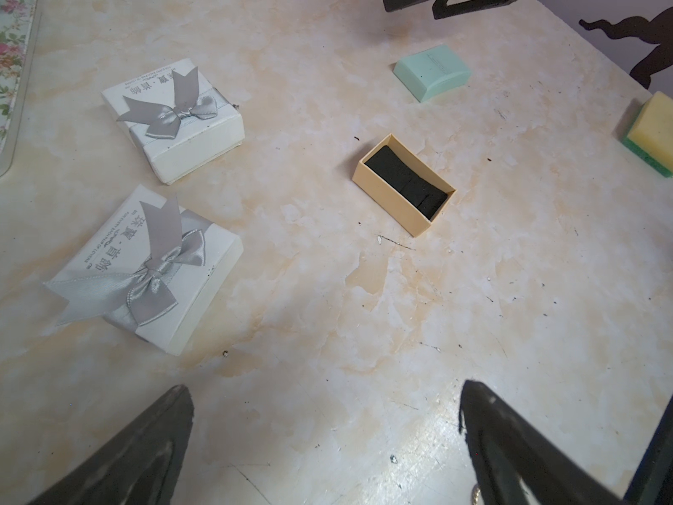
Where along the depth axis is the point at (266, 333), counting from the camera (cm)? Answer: Somewhere near 19.6 cm.
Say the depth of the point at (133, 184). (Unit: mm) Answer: Maybe 212 mm.
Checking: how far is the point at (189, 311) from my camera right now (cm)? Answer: Approximately 16.0 cm.
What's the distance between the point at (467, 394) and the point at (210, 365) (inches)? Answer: About 6.0 in apart.
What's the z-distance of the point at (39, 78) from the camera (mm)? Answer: Depth: 226 mm.
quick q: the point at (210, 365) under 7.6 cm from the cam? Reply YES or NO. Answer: NO.
